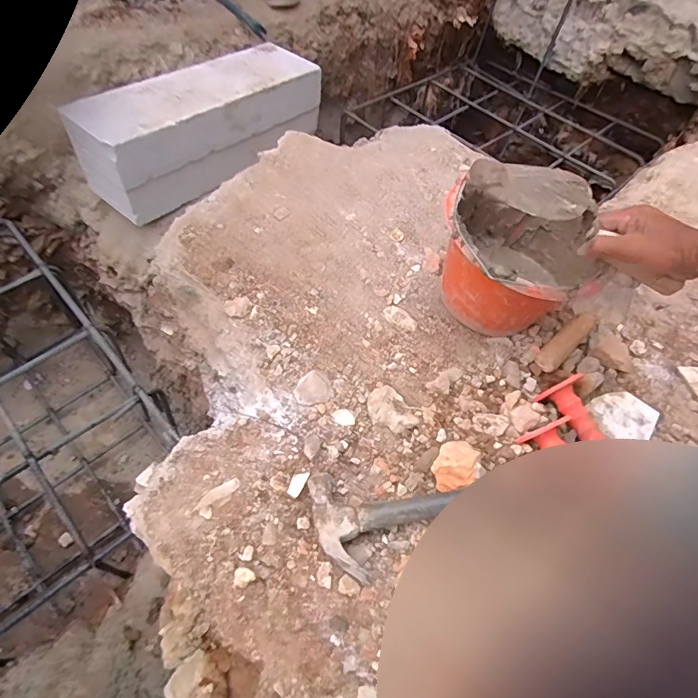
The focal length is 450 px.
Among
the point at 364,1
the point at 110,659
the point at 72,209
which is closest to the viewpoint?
the point at 110,659

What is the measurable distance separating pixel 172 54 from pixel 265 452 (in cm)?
108.3

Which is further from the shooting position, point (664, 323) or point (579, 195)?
point (664, 323)

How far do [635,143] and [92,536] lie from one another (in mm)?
2101

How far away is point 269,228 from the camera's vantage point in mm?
778

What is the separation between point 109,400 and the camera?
1.389 meters

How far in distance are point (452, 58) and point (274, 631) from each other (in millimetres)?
1929

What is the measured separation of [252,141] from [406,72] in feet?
2.839

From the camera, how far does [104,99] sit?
916mm

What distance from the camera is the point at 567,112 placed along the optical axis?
172.6 centimetres

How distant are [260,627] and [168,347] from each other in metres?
0.738

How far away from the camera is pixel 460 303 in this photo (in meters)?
0.671

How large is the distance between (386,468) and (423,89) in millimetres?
1628

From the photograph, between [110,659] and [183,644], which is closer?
[183,644]

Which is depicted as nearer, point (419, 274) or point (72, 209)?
point (419, 274)

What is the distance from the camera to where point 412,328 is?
69.5 cm

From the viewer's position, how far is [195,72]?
3.367 ft

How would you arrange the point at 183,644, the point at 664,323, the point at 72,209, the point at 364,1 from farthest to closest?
1. the point at 364,1
2. the point at 72,209
3. the point at 664,323
4. the point at 183,644

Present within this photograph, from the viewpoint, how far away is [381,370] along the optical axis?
0.657 m

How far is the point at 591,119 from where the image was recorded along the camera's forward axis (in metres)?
1.705

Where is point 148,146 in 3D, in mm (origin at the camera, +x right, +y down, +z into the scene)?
(-393, -398, 890)

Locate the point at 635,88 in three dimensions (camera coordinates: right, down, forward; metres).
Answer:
(0.954, -0.867, 1.511)

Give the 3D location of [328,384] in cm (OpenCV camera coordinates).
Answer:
(-2.8, 4.9, 63.4)
